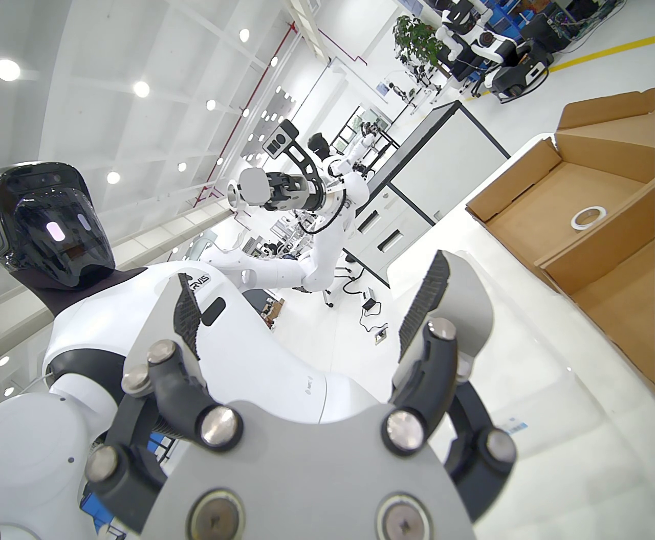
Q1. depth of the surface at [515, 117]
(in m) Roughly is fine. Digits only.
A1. 2.39

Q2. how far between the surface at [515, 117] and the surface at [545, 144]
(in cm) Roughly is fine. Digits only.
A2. 275

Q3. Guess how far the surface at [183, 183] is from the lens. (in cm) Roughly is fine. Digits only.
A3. 538

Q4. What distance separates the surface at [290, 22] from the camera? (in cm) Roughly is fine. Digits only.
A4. 478

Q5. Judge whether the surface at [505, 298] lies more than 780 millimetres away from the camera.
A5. Nope

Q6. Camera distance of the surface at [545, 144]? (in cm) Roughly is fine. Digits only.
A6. 50

